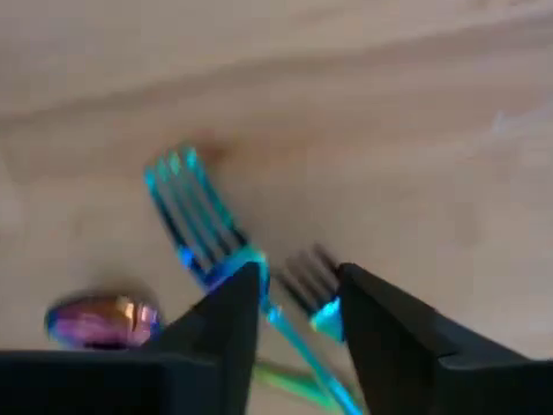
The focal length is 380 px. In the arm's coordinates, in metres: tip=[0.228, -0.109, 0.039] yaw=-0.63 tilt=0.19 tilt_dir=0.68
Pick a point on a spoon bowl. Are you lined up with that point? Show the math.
Spoon bowl: at (102, 320)
Spot straight below the gripper: (274, 238)
Offset right in the picture ~ -0.073 m
Offset up in the picture ~ -0.034 m
Picture right, in the arm's axes = (cos(yaw), sin(yaw)) = (cos(-0.63), sin(-0.63)) = (0.808, -0.589)
Picture up, in the arm's axes = (-sin(yaw), cos(yaw)) = (0.589, 0.808)
Move = offset right * picture right + offset up * picture up = -0.073 * (0.808, -0.589) + (-0.034) * (0.589, 0.808) = (-0.079, 0.016) m
New position = tip + move = (0.228, -0.109) + (-0.079, 0.016) = (0.149, -0.093) m
Distance to move = sqrt((-0.079)**2 + 0.016**2) = 0.081 m
Lined up (within 0.02 m)? 0.081 >= 0.02, so no
